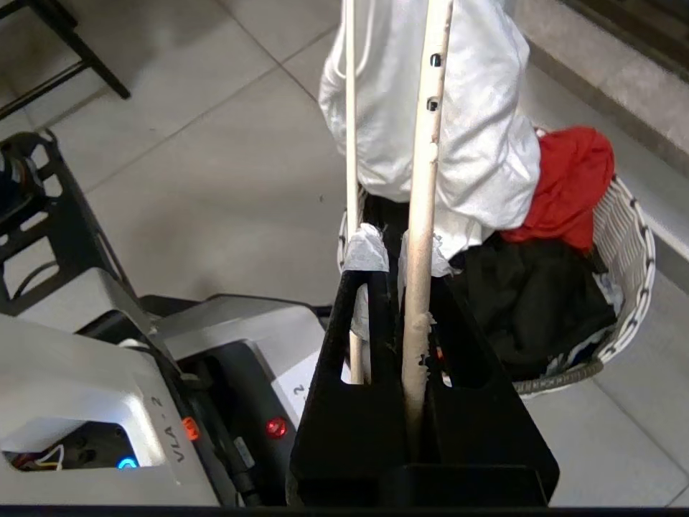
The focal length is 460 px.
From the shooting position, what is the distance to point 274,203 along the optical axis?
98.4 centimetres

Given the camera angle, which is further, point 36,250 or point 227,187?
point 227,187

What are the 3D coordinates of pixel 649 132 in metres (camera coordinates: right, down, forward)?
(0.434, -0.179, 0.646)

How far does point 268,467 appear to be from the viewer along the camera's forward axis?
22.11 inches

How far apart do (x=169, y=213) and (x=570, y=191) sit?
0.839m

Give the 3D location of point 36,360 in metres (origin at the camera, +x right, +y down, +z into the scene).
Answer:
(-0.205, 0.068, 0.311)

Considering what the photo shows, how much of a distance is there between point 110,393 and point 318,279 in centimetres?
56.4

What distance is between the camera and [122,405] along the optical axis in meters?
0.374

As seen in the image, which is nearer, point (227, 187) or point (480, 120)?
point (480, 120)

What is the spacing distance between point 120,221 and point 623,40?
1045mm

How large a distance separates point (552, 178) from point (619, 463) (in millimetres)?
428

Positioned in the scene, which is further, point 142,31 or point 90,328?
point 142,31

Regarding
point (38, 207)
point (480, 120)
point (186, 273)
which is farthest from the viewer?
point (186, 273)

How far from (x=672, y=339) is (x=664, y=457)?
177 millimetres

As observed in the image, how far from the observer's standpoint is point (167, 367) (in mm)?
457

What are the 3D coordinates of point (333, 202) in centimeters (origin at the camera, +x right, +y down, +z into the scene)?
(-2.1, -11.4, 94.4)

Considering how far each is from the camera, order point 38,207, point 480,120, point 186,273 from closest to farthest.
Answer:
point 480,120 < point 38,207 < point 186,273

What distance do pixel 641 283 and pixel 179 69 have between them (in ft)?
3.709

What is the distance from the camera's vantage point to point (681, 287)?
29.26 inches

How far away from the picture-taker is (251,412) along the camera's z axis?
1.980ft

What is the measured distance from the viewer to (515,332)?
48.6 cm

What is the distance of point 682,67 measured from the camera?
636mm

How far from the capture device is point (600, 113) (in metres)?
0.717
